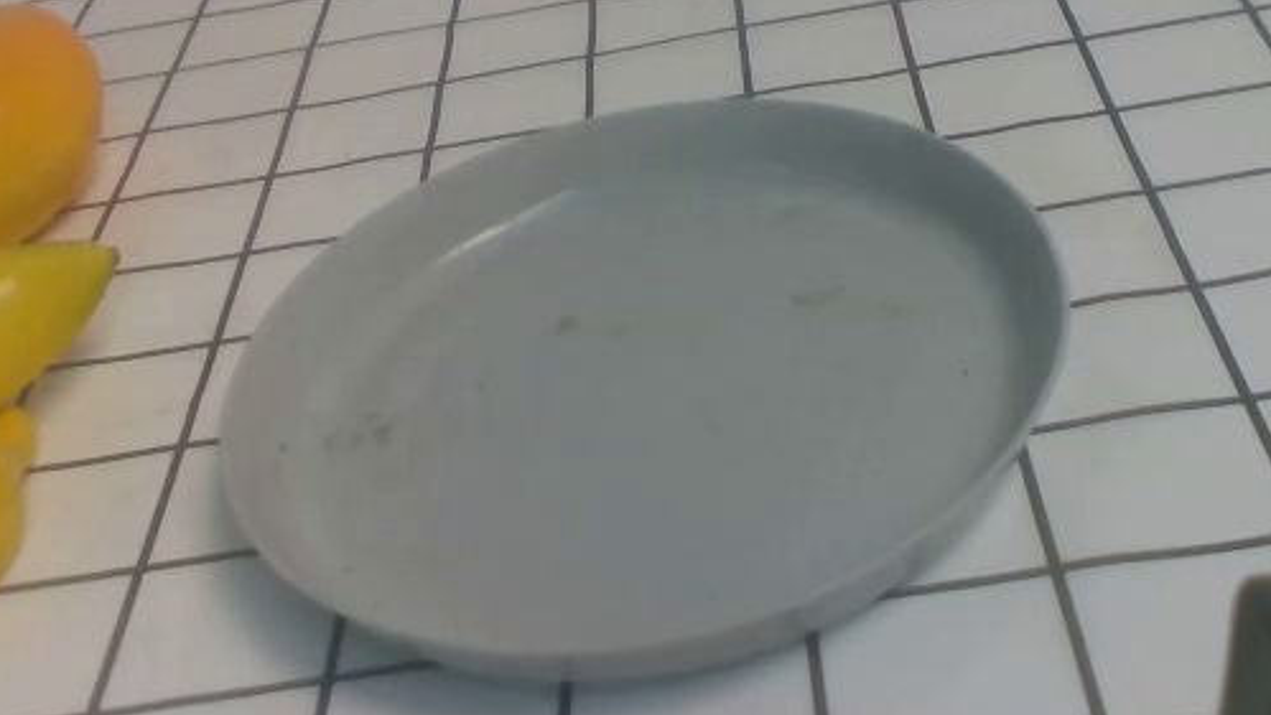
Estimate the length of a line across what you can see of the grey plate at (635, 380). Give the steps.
Real size ~ 18.7 cm
Edge pixels: (224, 491), (1065, 297)
Size in the image = sqrt((1065 - 224)**2 + (491 - 297)**2) = 863 px
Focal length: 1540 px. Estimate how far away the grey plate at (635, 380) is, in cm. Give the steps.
Depth = focal length * real size / size in the image = 1540 * 18.7 / 863 = 33.4 cm
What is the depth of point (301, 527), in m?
0.337
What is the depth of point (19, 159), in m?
0.421
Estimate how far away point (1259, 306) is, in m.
0.351
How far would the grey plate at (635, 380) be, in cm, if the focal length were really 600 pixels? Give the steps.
Depth = focal length * real size / size in the image = 600 * 18.7 / 863 = 13.0 cm
